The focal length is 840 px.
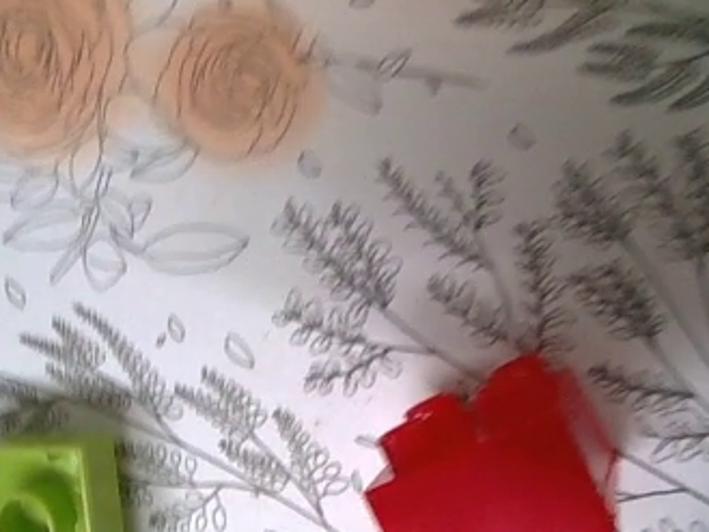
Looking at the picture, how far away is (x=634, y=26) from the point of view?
0.133 metres

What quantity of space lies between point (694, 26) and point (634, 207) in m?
0.030

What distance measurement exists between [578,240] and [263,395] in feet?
0.211

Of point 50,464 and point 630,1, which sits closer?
point 630,1

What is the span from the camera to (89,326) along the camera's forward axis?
0.553ft

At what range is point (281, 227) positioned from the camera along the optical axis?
155 mm

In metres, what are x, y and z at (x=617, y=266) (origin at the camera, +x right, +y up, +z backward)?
(0.044, 0.000, -0.137)

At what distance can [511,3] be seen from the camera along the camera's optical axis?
0.139 meters

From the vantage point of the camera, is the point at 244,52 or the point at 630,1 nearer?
the point at 630,1

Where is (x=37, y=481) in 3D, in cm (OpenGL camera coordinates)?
(-5.9, -4.1, -16.4)

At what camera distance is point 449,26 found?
0.142m

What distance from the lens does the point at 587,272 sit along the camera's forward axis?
5.45 inches

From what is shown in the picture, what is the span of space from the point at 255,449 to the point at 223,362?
1.7 centimetres

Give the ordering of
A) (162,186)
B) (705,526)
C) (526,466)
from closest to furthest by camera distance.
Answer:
(526,466), (705,526), (162,186)

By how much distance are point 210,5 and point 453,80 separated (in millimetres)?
47

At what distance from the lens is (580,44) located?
0.136m

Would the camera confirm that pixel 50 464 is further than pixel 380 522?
Yes

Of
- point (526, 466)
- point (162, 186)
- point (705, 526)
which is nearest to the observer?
point (526, 466)

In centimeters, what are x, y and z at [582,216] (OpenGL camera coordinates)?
(3.8, 0.8, -13.8)

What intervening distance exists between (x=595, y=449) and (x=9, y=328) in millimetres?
116

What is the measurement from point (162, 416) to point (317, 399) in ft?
0.104

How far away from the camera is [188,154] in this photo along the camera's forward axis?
0.522ft

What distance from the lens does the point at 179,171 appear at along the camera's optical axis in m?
0.160
